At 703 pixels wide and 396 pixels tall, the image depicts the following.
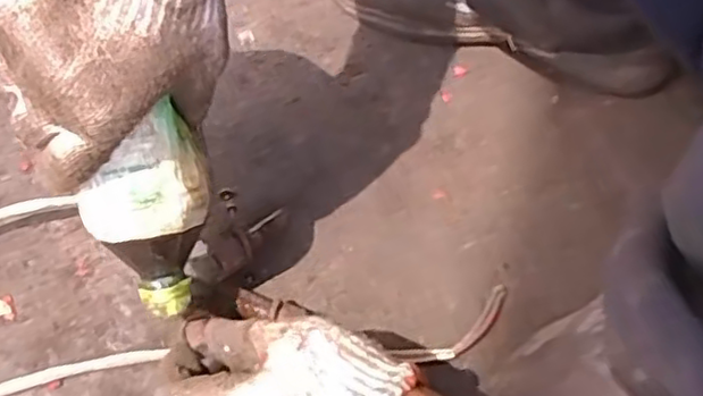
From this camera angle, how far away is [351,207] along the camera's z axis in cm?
52.1

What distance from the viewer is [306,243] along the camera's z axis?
1.669 feet

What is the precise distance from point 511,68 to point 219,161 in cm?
24.7

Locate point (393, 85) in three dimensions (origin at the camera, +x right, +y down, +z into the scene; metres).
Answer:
(0.031, -0.089, 0.569)

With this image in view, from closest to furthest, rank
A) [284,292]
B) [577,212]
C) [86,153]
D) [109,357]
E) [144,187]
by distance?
[86,153] < [144,187] < [109,357] < [284,292] < [577,212]

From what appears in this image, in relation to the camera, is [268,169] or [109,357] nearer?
[109,357]

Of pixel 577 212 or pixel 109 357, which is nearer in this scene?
pixel 109 357

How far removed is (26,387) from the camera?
430 millimetres

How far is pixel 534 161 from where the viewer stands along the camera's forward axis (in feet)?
1.866

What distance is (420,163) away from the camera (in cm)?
54.9

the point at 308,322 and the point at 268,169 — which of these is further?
the point at 268,169

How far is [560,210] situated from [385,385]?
0.247 m

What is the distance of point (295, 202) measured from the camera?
1.700ft

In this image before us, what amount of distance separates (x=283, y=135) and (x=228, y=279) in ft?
0.392

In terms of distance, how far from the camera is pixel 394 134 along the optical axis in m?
0.555

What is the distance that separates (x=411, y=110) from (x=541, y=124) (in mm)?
99

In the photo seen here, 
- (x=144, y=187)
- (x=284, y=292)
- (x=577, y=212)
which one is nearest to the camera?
(x=144, y=187)

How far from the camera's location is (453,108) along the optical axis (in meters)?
0.570

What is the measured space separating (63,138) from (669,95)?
0.474 metres

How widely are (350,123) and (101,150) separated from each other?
0.845ft

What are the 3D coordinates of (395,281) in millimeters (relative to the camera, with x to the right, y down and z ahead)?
(28, 56, 508)

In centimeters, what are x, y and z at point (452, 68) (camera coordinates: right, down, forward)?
(7.8, -10.3, 58.3)

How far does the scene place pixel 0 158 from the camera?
1.574 ft
